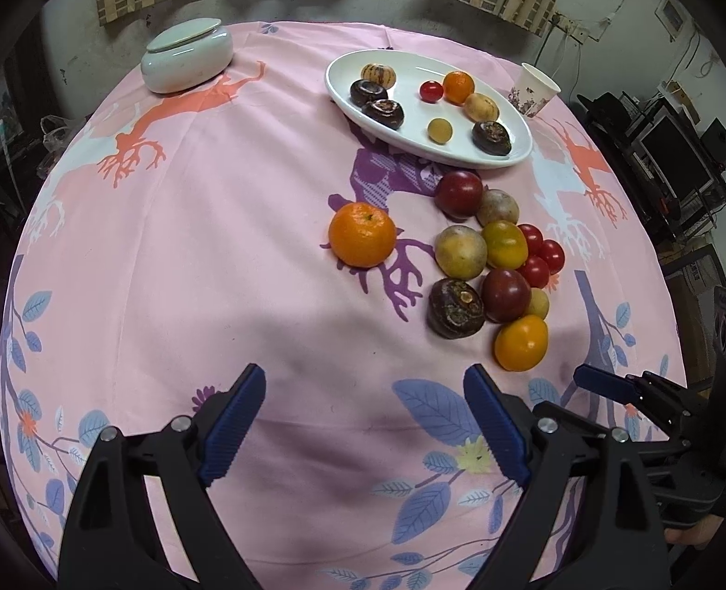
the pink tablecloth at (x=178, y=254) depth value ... 17.7 centimetres
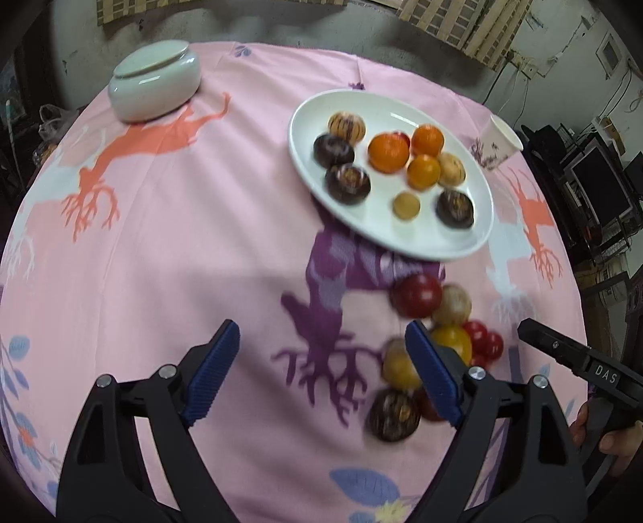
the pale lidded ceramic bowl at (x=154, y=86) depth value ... 19.2 centimetres
